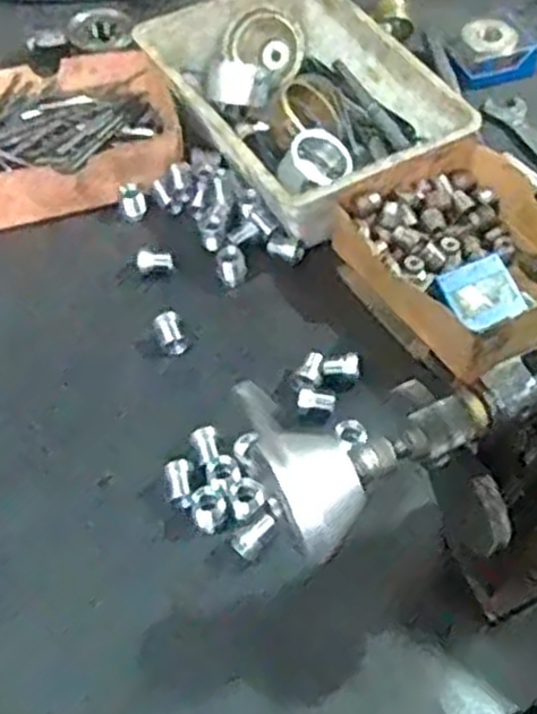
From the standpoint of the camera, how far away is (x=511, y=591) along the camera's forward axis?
464 mm

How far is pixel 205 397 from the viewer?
0.582m

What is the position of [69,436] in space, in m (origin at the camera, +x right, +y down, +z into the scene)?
(-0.126, 0.051, 0.572)

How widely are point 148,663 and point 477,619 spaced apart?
0.181 meters

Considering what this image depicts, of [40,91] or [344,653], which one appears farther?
[40,91]

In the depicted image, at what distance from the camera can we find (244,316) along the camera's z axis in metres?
0.618

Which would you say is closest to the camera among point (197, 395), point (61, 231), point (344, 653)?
point (344, 653)

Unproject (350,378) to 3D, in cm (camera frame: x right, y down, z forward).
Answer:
(5.5, 1.4, 55.8)

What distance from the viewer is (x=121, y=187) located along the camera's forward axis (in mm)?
660

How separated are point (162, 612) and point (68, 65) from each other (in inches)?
17.88

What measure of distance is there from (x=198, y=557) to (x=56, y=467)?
0.117 metres

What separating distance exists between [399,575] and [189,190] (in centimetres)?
33.4

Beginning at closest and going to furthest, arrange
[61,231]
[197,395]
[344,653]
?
1. [344,653]
2. [197,395]
3. [61,231]

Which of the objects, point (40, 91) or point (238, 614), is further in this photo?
point (40, 91)

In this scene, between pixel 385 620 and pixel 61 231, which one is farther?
pixel 61 231

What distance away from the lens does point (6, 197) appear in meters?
0.645

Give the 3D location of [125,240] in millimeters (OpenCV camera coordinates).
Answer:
(-106, -88, 664)

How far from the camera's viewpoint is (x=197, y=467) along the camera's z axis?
0.517 m

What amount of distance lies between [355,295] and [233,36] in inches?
10.62

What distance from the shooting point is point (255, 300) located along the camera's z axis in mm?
624

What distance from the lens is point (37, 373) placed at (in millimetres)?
605

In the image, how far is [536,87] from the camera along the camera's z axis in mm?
746

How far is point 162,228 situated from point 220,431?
19.1 centimetres
